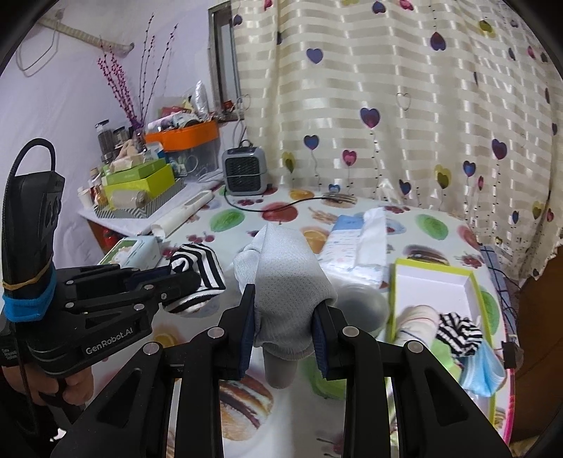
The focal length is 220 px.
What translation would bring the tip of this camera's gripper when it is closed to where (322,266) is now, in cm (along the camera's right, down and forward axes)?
(5.1, 0.1, 13.2)

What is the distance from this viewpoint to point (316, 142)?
593 millimetres

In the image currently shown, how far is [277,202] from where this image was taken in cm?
55.3

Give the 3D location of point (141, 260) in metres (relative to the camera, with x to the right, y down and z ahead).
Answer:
(-0.240, 0.041, 0.320)

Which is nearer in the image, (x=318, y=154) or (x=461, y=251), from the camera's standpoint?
(x=461, y=251)

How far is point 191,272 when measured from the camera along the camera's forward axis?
160 millimetres

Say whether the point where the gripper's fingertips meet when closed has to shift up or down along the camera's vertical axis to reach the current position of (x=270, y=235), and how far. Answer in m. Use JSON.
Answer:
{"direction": "up", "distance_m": 0.037}

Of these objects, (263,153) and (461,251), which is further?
(263,153)

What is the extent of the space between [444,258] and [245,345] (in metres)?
0.411

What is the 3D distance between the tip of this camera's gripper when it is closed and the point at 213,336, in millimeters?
61

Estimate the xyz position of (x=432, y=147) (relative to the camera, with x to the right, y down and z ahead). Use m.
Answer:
(0.450, -0.260, 0.481)

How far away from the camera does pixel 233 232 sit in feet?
1.476

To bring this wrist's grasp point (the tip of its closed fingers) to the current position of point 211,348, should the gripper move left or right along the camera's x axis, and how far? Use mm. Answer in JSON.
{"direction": "left", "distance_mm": 26}

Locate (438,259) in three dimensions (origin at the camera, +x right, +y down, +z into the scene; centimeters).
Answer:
(29.8, 4.4, 32.7)

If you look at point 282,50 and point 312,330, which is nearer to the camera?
point 312,330

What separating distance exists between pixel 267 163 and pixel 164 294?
61.1 cm

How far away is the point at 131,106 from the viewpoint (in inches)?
27.50

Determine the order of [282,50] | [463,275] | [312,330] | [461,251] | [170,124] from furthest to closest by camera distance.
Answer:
[170,124]
[282,50]
[461,251]
[463,275]
[312,330]

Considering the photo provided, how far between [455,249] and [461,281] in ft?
0.352

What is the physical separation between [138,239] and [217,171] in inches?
21.51

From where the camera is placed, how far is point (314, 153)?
0.614 metres

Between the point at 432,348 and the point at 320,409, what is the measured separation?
0.134m

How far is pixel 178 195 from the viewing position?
670mm

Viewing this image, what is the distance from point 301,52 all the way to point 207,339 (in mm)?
672

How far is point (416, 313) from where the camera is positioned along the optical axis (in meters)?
0.200

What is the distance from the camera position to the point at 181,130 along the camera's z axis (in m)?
0.620

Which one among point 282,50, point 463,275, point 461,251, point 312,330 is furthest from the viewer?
point 282,50
